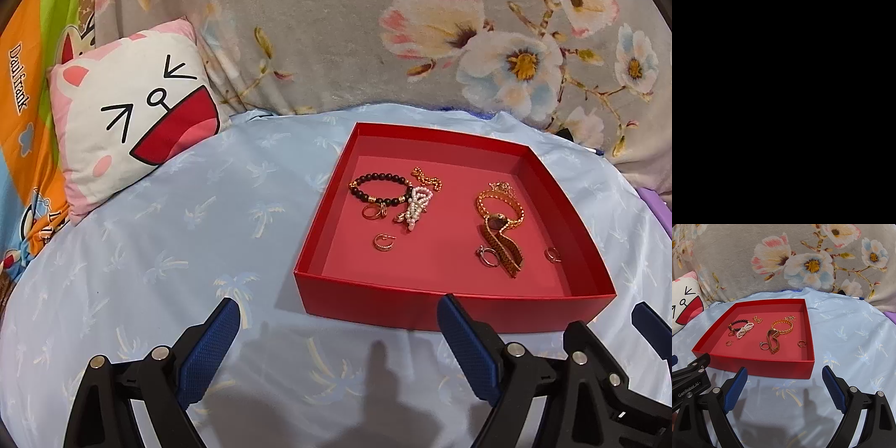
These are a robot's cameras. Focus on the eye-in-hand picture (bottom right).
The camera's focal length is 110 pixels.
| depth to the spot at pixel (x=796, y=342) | 238 mm. |
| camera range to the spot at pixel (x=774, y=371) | 157 mm. |
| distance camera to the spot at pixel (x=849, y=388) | 64 mm. |
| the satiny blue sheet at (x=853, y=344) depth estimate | 218 mm. |
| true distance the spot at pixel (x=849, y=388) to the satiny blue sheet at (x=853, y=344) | 195 mm. |
